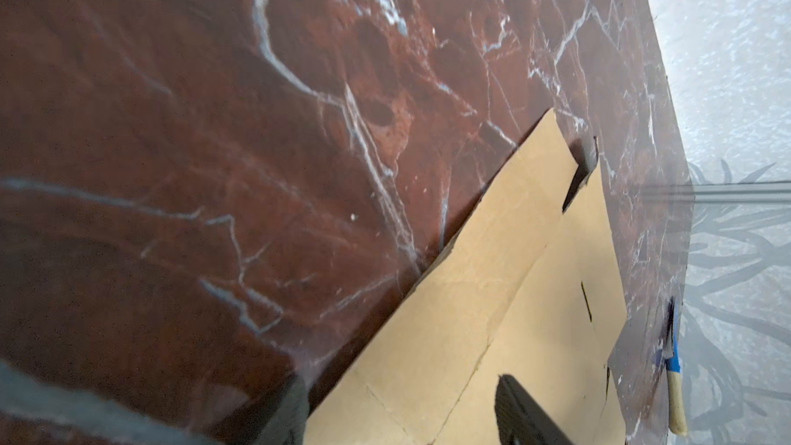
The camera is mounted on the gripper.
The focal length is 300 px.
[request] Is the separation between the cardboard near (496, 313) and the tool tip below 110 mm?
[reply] yes
